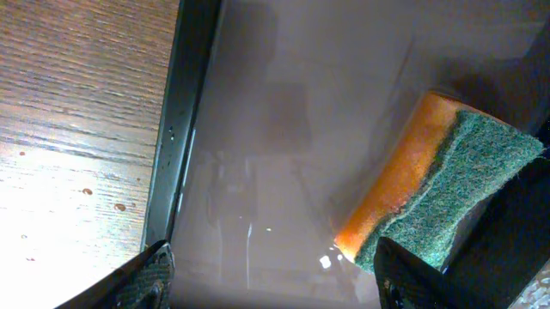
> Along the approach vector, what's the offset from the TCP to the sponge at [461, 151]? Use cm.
About 3.8 cm.
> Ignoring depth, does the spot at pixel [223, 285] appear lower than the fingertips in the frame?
Yep.
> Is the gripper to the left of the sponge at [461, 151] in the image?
yep
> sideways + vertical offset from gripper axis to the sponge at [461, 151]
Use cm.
Right 8.1 cm, up 2.1 cm.
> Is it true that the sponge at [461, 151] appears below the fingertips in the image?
Nope.
